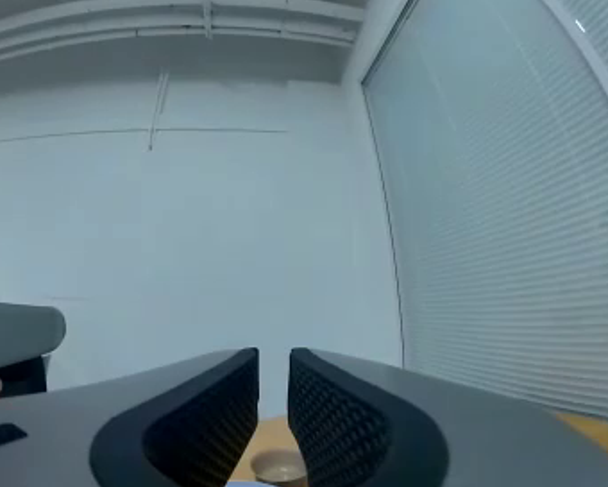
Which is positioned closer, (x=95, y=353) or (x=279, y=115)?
(x=95, y=353)

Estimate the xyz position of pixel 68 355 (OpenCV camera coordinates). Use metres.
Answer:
(-1.207, 0.624, 1.073)

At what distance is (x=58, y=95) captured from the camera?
1.228 m

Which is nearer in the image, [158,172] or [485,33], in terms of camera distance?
[485,33]

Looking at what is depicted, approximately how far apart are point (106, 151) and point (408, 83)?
1663 mm

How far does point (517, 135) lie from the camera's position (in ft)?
2.034

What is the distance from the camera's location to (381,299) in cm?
128.9

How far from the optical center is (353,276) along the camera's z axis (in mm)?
1421

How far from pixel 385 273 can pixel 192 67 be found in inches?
69.40

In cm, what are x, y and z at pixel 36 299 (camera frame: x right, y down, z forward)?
(-143.4, 35.1, 106.1)

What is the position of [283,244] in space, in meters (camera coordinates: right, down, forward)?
(-0.106, 0.006, 1.388)

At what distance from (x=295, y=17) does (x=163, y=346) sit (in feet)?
6.376

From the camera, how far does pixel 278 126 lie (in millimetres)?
1531

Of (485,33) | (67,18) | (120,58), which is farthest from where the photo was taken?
(120,58)

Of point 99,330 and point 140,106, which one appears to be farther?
point 140,106

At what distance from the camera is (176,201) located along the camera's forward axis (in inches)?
51.94

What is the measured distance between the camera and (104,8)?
0.854m

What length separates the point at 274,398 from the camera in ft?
4.057

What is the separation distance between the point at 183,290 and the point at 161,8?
1.521 meters

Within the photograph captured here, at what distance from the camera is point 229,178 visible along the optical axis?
140.4cm

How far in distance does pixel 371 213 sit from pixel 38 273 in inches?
73.31

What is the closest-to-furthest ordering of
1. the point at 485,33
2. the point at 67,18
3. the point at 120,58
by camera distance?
the point at 485,33, the point at 67,18, the point at 120,58

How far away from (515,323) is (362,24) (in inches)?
66.51
